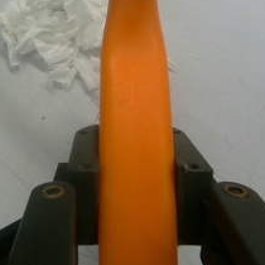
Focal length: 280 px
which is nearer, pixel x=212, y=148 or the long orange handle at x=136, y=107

Between pixel x=212, y=148 and the long orange handle at x=136, y=107, the one that comes first in depth is the long orange handle at x=136, y=107.

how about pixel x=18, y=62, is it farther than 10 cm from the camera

yes

